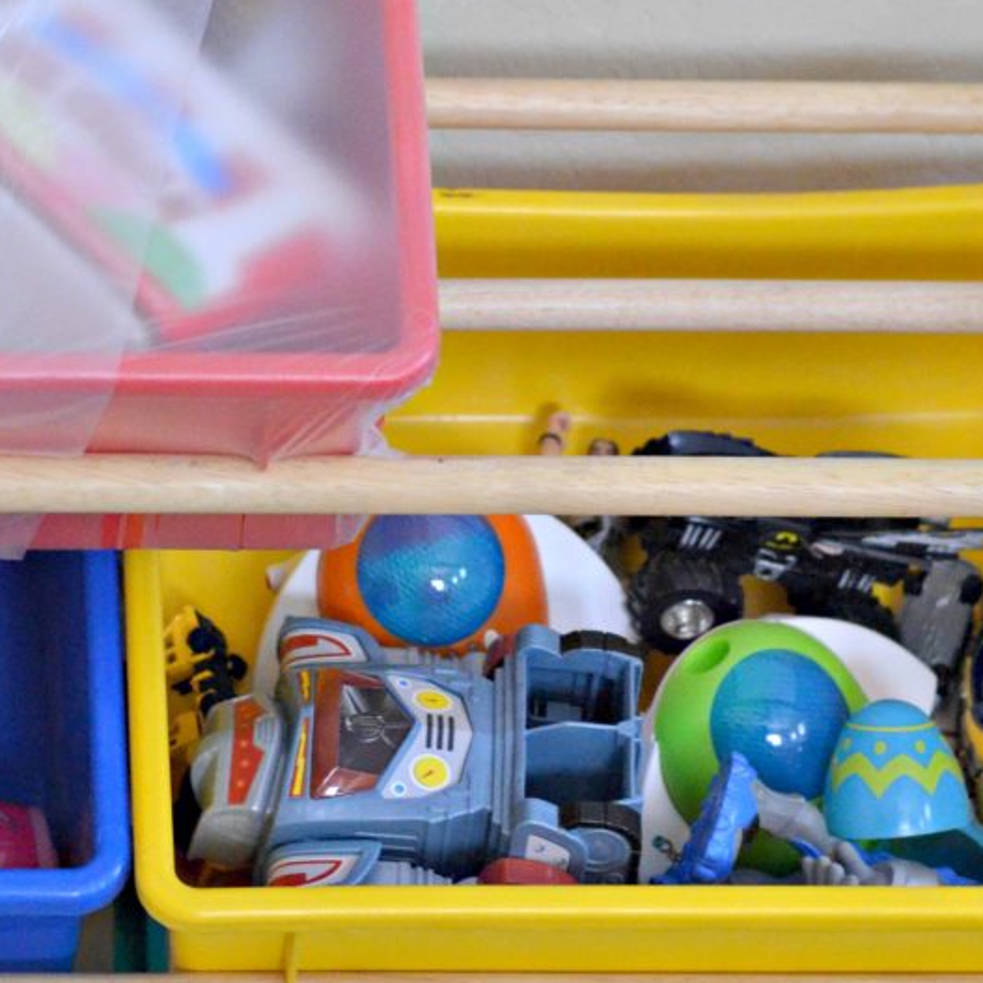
the wooden dowel rail located at (788,107) camera range - 1.5m
the small blue toy piece located at (426,761) distance from lens - 1.5m
the surface at (941,379) depth (from camera) - 1.7m
est. distance the small blue toy piece located at (426,761) to the wooden dowel rail located at (788,107) - 0.3m
the surface at (873,567) camera distance - 1.6m
